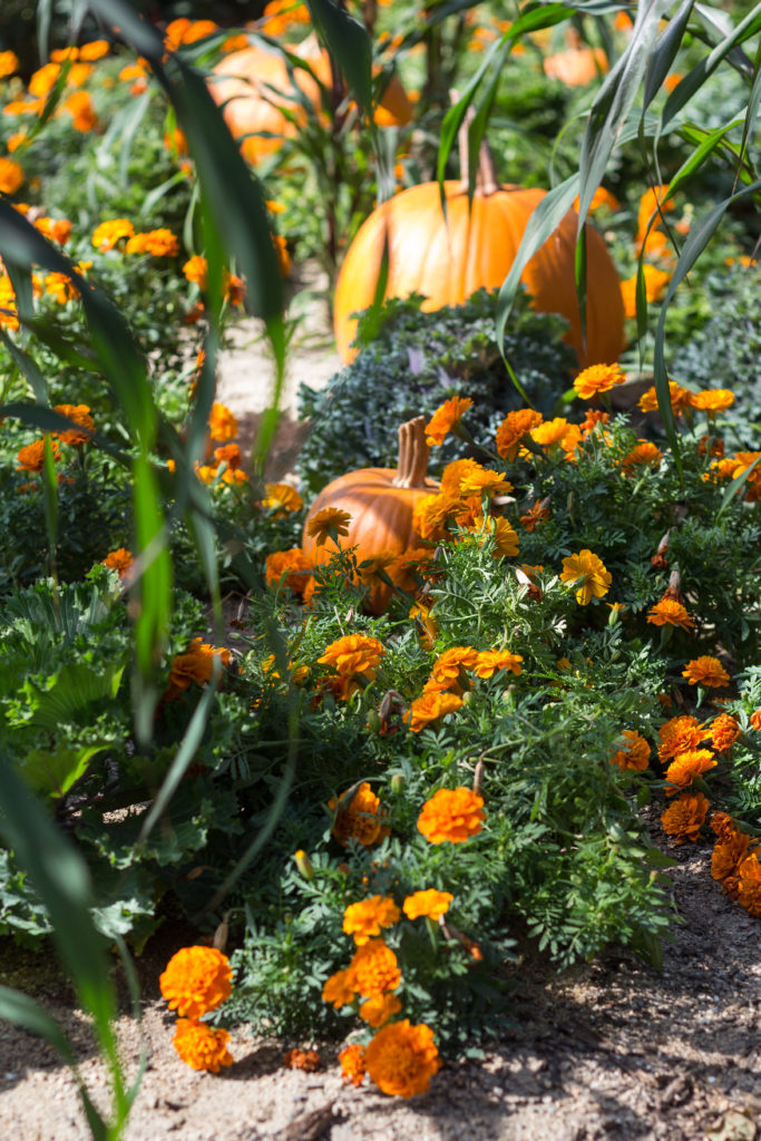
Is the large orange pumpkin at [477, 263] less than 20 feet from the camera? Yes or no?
Yes
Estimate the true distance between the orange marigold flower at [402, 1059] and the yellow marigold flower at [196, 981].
Roughly 0.5 feet.
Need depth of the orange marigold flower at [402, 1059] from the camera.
3.7 feet.
